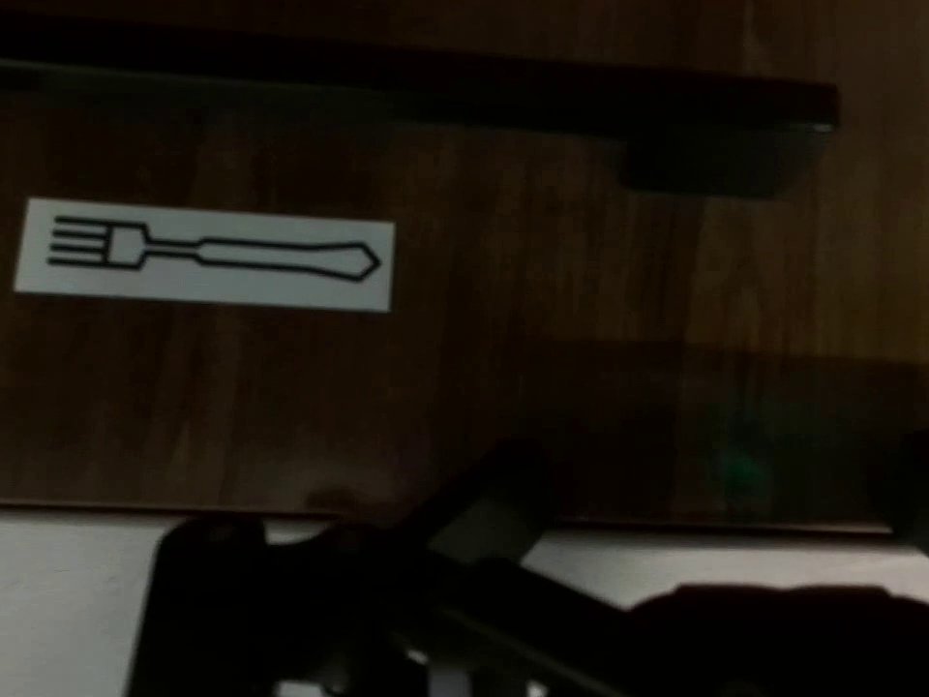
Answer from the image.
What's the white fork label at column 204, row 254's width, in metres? Approximately 0.019 metres.
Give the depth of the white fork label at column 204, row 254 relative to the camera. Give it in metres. Approximately 0.143 metres.
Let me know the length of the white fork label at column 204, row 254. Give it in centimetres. Approximately 7.3 centimetres.
